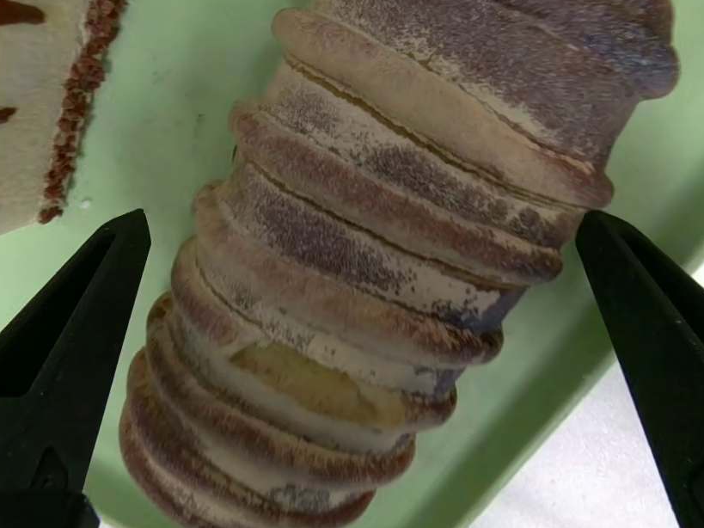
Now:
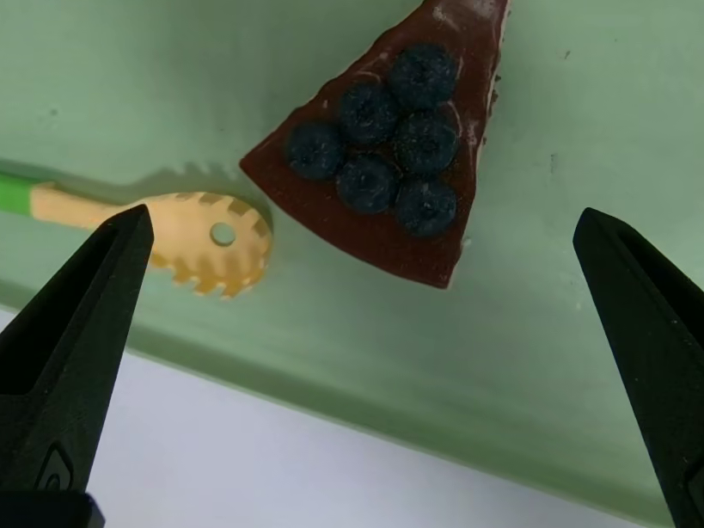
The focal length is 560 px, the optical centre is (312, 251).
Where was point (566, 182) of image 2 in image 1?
[203, 156]
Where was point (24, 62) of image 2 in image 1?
out of view
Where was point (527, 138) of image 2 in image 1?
[163, 82]
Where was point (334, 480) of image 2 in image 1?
out of view
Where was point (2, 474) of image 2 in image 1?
on the gripper
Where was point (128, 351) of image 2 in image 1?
out of view
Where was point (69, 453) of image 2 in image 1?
on the gripper
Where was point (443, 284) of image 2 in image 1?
out of view
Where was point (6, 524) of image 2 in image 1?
on the gripper
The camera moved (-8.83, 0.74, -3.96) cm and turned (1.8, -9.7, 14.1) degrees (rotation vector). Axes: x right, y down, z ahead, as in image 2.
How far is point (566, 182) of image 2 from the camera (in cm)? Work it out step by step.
Match in image 1: (203, 156)
Lens distortion: small
Without the rotation = (203, 156) rotated by (-1.8, 9.7, -14.1) degrees = (281, 193)
Shift in x = 281 - 566 = -285 px
Pixels from centre = 281 - 312 = -31 px
Depth = (focal length * move right - pixels from centre * move ahead) / shift = (560 * (-8.83) - (-31) * (-3.96)) / (-285) = (-4944.8 - 122.76) / (-285) = -5067.56 / (-285) = 17.8 cm
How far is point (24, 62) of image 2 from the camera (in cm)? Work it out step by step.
Match in image 1: out of view, so can't triangulate
Estimated depth: about 20.9 cm
